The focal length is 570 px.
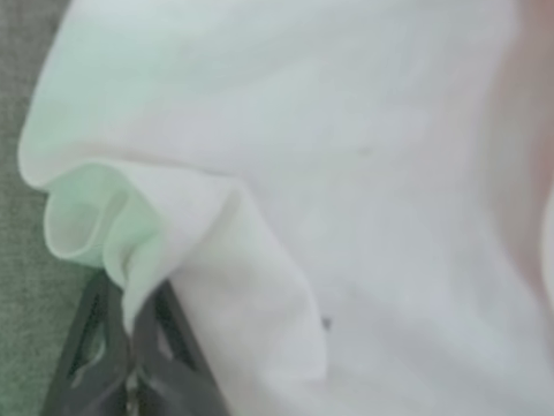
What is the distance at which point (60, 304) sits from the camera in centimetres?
9.0

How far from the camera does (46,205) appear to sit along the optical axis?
8.6cm

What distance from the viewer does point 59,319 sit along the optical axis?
3.56 inches

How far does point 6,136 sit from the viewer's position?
82mm

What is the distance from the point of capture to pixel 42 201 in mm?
86
